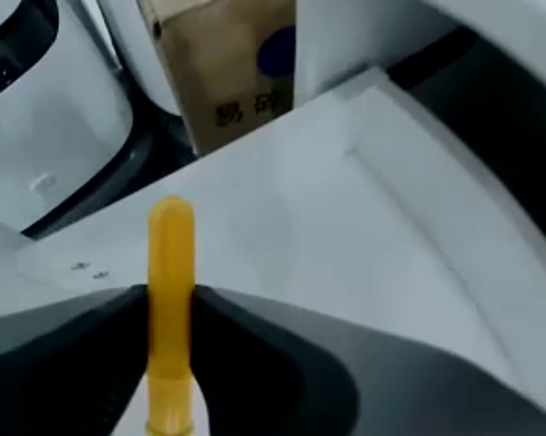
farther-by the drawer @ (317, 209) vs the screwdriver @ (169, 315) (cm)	14.1
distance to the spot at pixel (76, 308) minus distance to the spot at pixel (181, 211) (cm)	-2.8
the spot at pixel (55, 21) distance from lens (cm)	34.4
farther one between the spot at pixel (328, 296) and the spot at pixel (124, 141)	spot at pixel (124, 141)
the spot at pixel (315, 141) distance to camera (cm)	22.0
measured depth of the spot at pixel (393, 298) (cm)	23.2
